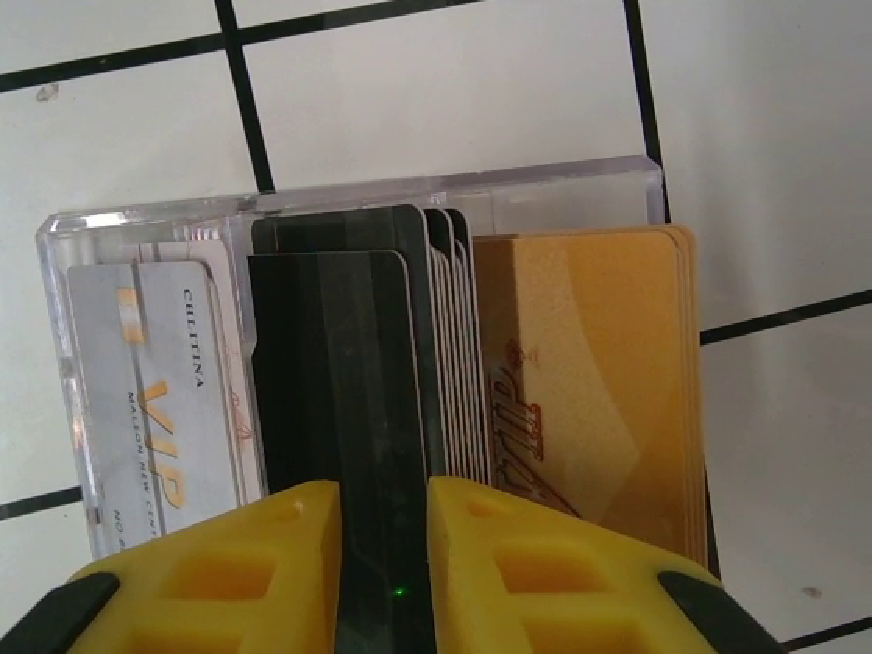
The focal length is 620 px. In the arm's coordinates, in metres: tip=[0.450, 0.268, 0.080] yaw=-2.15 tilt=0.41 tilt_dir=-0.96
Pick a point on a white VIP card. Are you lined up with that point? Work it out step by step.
White VIP card: pixel (155, 389)
Going straight down, the gripper lands at: (383, 508)
Error right in the picture ≈ -0.037 m
Error up in the picture ≈ 0.015 m
Picture right, in the arm's axes = (cos(yaw), sin(yaw)) = (cos(-2.15), sin(-2.15)) = (-0.547, -0.837)
Picture up, in the arm's axes = (-sin(yaw), cos(yaw)) = (0.837, -0.547)
Move = error right · picture right + error up · picture up = -0.037 · (-0.547, -0.837) + 0.015 · (0.837, -0.547) = (0.033, 0.023) m
Target = tip + move = (0.450, 0.268) + (0.033, 0.023) = (0.483, 0.291) m
Length of the move = √(0.033² + 0.023²) = 0.040 m
Lined up (within 0.02 m)? 0.040 ≥ 0.02, so no
